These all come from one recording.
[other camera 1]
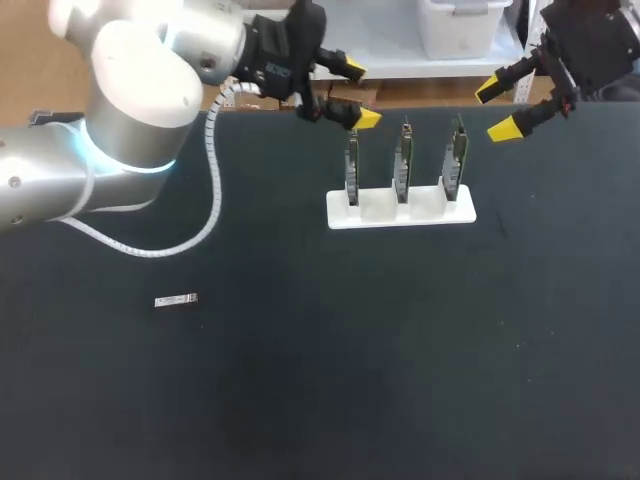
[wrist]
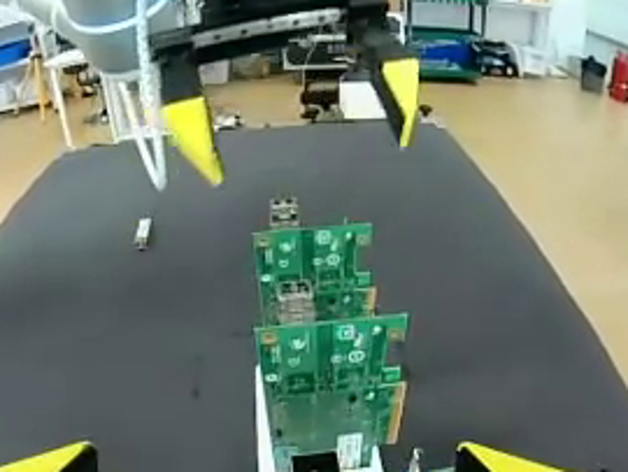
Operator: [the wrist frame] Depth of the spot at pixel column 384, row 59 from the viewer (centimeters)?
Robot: 23.0 centimeters
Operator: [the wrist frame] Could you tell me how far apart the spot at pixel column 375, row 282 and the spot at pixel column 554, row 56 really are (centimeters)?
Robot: 477.1 centimeters
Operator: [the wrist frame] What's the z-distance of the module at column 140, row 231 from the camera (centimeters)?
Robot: 54.5 centimeters
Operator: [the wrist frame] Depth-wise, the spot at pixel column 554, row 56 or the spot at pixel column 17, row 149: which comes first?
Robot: the spot at pixel column 17, row 149
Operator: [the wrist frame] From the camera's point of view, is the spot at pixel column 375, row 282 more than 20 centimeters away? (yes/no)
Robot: yes
